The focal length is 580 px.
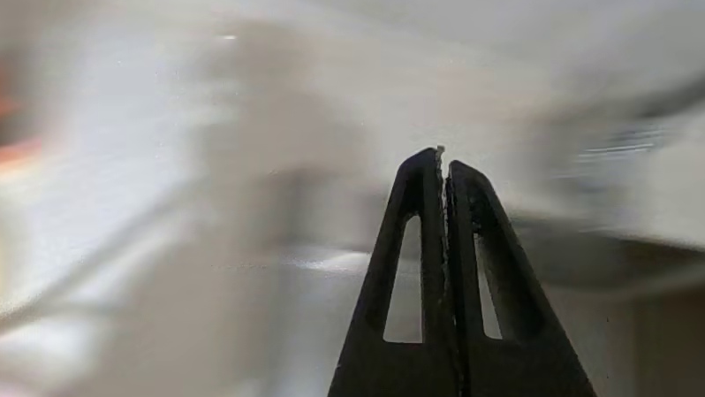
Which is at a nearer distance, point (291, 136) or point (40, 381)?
point (40, 381)

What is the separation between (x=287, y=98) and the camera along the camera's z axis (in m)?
0.446

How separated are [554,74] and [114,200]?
353 millimetres

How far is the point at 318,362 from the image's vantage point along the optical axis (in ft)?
1.321

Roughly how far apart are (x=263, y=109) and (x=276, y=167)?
0.046 metres

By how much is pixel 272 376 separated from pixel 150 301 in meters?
0.094

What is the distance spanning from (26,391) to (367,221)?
244 mm

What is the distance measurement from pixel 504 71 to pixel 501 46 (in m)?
0.035

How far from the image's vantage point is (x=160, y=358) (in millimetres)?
373

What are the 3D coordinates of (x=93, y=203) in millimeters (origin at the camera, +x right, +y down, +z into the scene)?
(-169, 3, 385)

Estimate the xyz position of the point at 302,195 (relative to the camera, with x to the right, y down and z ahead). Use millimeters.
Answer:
(-36, -2, 430)

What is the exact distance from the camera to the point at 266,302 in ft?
1.321

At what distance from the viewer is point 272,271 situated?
0.409 meters

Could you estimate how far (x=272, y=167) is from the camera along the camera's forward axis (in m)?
0.428

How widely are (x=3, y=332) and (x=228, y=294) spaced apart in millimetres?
132

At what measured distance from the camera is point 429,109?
0.481 metres

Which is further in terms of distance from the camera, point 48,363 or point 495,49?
point 495,49

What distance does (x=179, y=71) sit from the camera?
425mm

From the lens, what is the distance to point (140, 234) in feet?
1.276

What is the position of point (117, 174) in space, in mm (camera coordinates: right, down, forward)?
(-157, -16, 395)
